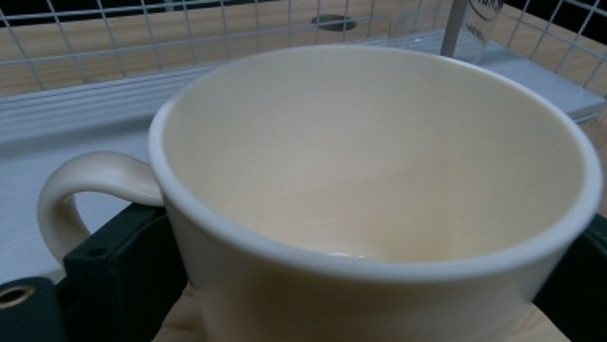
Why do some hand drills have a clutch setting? The clutch limits the turning force so screws aren't overdriven or stripped.
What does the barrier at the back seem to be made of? It seems to be made of thin metal wire.
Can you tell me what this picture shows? A cream-coloured mug is seen close up between dark gripper jaws, with a ridged pale surface and a wire barrier behind it.
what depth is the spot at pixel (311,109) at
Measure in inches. 4.4
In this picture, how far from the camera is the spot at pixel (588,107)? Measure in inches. 9.6
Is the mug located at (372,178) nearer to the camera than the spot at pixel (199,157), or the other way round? spot at pixel (199,157)
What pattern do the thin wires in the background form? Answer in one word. Grid
